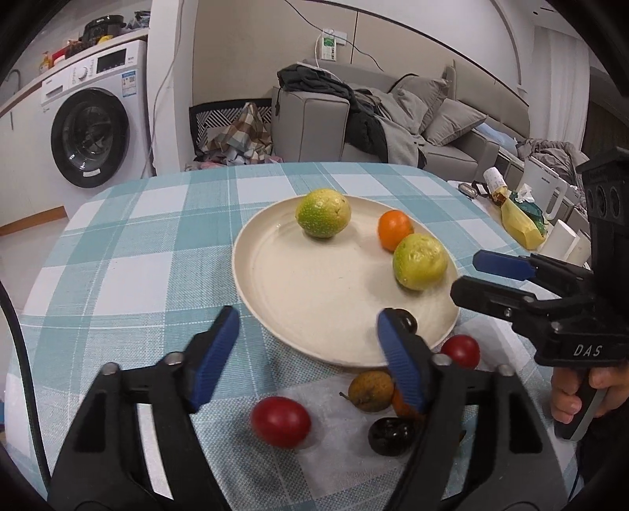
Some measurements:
the cream plate at (315, 299) camera depth	184 mm.
larger camera distance the point at (448, 155) or the white cloth at (334, 401)	The point at (448, 155).
the point at (271, 173) camera range	364 mm.
more distant of the point at (186, 197) / the point at (427, 379)	The point at (186, 197).
distance from camera to the point at (285, 82)	866 mm.
camera range to the point at (293, 237)	237 mm.
